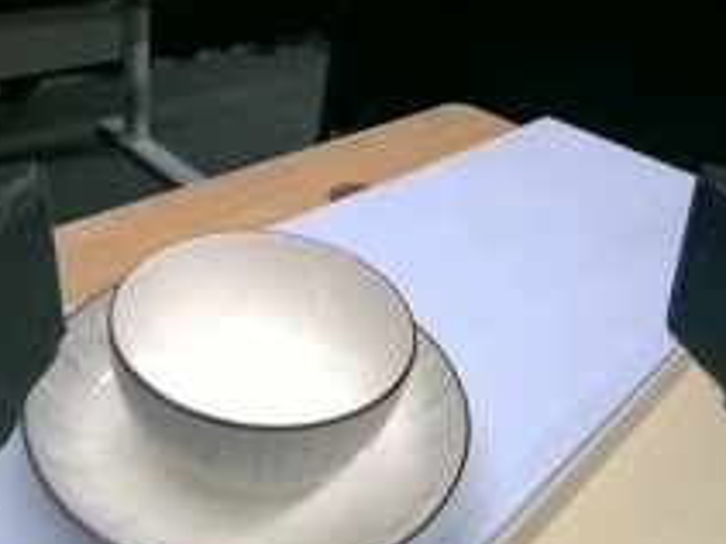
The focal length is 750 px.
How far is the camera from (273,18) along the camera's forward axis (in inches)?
113.25

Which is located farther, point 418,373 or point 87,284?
point 87,284

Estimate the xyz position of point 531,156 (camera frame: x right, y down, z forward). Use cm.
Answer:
(14.2, -9.8, 64.0)

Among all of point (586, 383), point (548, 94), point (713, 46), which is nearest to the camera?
point (586, 383)

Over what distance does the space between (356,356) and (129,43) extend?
1.86 m

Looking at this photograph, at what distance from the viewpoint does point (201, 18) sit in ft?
8.57

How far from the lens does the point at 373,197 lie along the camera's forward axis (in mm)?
534

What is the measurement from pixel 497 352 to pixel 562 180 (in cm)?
24.9

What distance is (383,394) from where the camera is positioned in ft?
0.86

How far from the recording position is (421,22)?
4.294ft

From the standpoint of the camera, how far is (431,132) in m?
0.70

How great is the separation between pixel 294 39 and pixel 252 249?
2.88 meters

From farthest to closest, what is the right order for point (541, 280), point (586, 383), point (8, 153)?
1. point (8, 153)
2. point (541, 280)
3. point (586, 383)

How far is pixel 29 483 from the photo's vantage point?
0.29 m

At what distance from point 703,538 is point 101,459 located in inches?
9.83

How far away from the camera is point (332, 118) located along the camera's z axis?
66.10 inches

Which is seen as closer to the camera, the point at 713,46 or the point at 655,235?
the point at 655,235

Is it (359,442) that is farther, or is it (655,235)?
(655,235)

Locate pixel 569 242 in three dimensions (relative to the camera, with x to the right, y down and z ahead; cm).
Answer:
(14.1, -2.1, 52.3)

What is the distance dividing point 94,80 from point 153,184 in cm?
74.3

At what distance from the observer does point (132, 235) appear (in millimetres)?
477

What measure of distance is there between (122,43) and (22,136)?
0.39 meters

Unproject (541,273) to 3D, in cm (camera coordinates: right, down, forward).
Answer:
(11.3, 0.1, 48.5)
